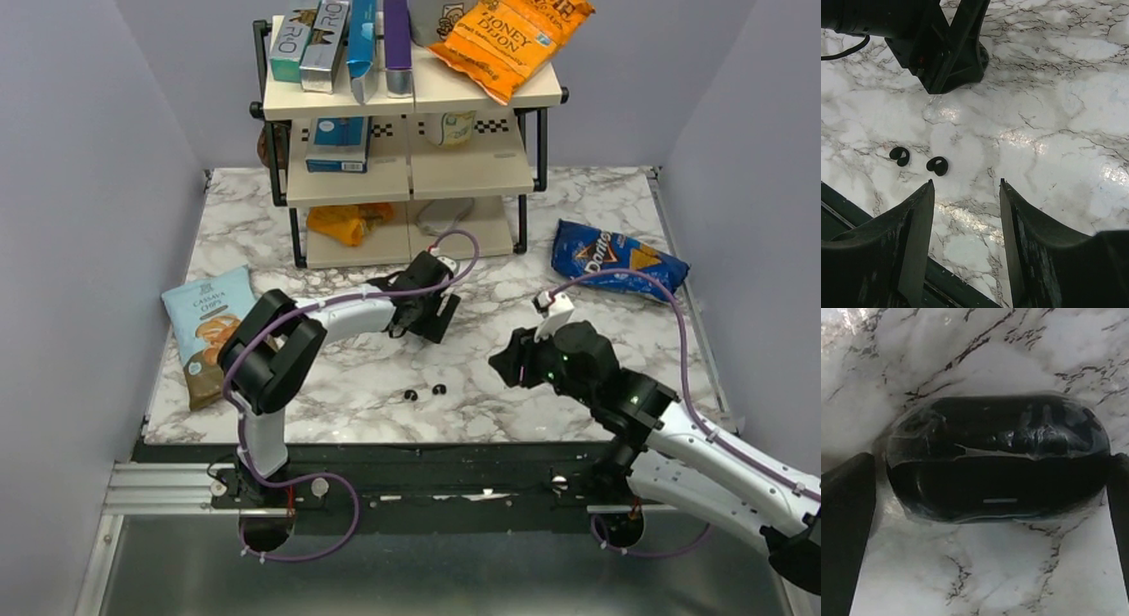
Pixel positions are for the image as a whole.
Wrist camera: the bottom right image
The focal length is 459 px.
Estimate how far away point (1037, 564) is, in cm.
16.7
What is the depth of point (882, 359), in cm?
14.3
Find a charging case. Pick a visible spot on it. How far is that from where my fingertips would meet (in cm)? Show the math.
Where the fingertips would meet: pixel (991, 463), depth ≈ 14.9 cm
Charging case: pixel (998, 459), depth ≈ 12.7 cm
Ahead = object depth - fingertip depth = 12.7 - 14.9 = -2.2 cm
Right of the fingertips ≈ 0.3 cm
Down from the fingertips ≈ -0.4 cm
Total distance = sqrt(ahead^2 + right^2 + down^2) = sqrt((-2.2)^2 + 0.3^2 + (-0.4)^2) = 2.3 cm
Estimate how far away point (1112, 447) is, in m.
0.155
